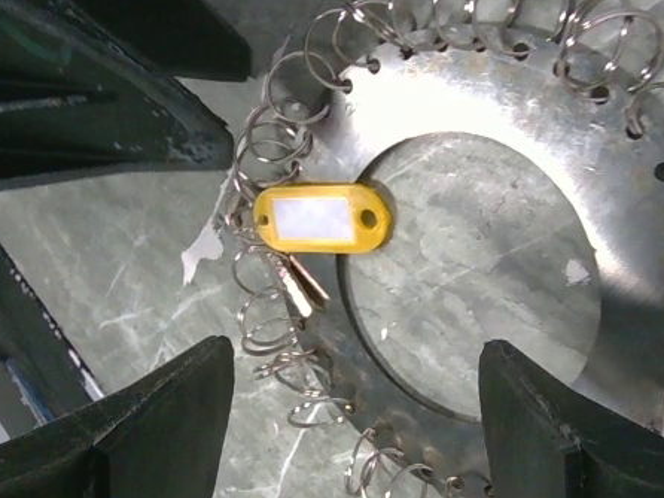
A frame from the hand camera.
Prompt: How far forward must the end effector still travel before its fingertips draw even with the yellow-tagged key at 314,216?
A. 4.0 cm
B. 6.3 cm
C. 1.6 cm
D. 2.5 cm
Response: B. 6.3 cm

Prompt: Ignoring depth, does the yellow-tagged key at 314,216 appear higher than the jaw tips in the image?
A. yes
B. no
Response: A. yes

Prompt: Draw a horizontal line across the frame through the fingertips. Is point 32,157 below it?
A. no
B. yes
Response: A. no

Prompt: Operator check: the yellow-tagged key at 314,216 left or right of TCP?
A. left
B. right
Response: A. left

